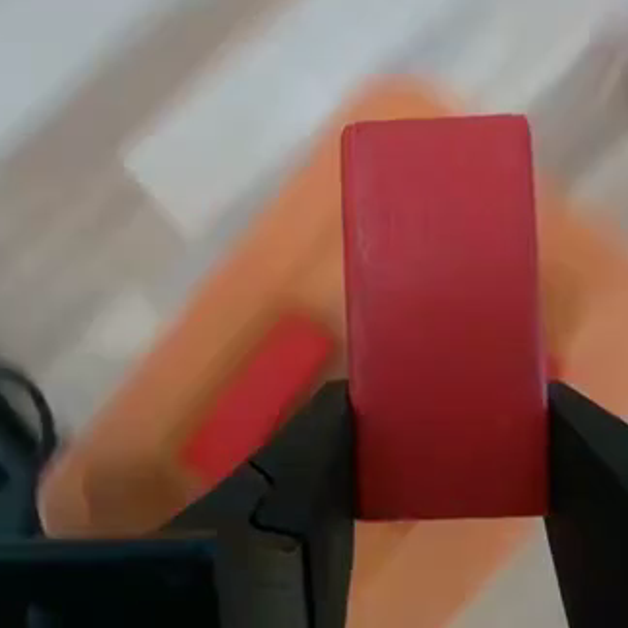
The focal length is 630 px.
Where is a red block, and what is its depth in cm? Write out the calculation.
Pixel: (439, 208)
Edge pixels: (434, 120), (454, 515)
Size in the image = sqrt((454 - 434)^2 + (515 - 120)^2) = 396 px
Real size ≈ 6.0 cm
Depth = focal length * real size / size in the image = 630 * 6.0 / 396 = 9.5 cm
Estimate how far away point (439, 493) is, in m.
0.09
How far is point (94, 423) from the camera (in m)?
0.27
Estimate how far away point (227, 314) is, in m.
0.27
